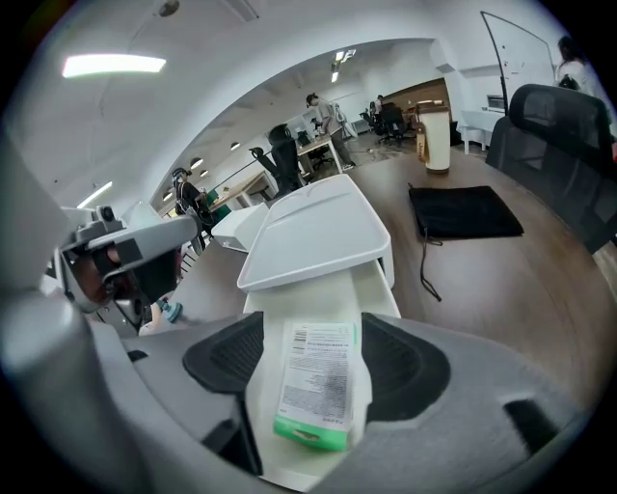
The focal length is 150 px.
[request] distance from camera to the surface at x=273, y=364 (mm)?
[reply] I'd say 143 millimetres.
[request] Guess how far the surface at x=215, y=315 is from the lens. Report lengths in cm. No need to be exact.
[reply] Depth: 28 centimetres.
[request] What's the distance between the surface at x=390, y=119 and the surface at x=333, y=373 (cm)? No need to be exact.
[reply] Around 377 centimetres, point to point.
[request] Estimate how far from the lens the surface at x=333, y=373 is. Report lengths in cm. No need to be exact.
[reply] I'd say 12 centimetres.
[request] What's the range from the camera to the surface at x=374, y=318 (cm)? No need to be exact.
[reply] The camera is 8 centimetres from the surface at x=374, y=318.
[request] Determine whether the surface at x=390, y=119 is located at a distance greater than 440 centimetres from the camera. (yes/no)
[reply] no
